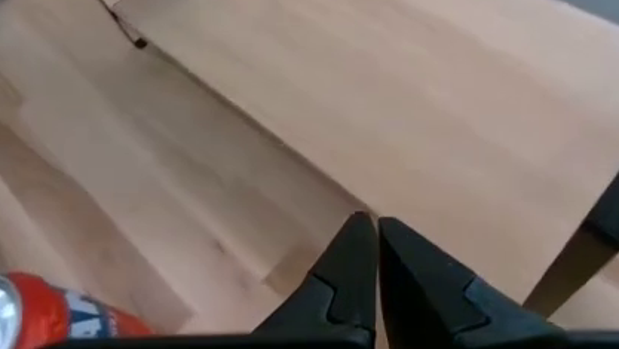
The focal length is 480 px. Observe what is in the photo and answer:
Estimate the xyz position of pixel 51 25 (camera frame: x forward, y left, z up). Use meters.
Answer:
(0.506, 0.265, 0.153)

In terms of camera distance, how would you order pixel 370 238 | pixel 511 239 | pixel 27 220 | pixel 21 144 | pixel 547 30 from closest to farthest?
pixel 370 238, pixel 511 239, pixel 547 30, pixel 27 220, pixel 21 144

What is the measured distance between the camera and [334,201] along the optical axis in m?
0.341

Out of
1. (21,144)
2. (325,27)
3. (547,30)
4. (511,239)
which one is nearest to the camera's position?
(511,239)

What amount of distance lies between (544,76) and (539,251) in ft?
0.382

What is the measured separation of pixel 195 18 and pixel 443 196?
253 mm

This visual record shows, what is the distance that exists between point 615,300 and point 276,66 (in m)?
0.264

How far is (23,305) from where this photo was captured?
0.222 meters

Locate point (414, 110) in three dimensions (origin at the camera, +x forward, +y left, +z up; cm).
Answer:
(30.5, -6.8, 4.1)

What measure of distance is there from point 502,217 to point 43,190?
350 millimetres

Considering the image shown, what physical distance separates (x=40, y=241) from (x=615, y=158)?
1.305 feet

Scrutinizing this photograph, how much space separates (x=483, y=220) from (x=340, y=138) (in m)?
0.102

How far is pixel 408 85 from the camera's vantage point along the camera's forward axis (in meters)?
0.315

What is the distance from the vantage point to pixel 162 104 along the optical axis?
0.420 m

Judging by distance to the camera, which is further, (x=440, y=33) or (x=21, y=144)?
(x=21, y=144)

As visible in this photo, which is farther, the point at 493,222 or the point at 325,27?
the point at 325,27

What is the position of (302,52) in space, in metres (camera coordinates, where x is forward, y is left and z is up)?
(0.352, 0.005, 0.089)

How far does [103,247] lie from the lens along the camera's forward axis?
0.365 meters

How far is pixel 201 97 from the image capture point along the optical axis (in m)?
0.416

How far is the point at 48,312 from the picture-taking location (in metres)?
0.227

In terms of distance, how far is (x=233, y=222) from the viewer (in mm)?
352

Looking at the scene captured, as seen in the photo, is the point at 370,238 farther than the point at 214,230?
No

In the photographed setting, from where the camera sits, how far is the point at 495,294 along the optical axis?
0.225 feet
